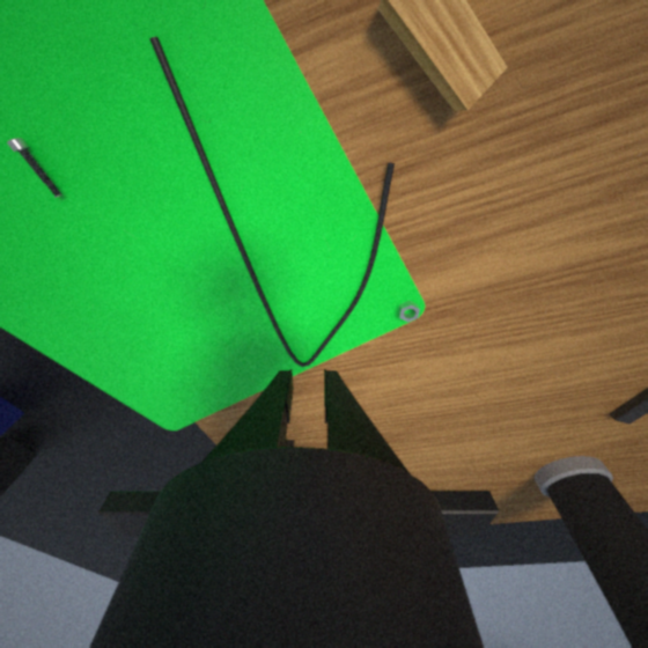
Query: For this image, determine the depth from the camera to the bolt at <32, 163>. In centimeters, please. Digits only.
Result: 19.5
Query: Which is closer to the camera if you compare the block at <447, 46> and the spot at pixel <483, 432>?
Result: block at <447, 46>
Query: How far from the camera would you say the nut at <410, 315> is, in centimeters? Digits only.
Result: 26.2
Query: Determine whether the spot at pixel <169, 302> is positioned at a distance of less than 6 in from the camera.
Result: no
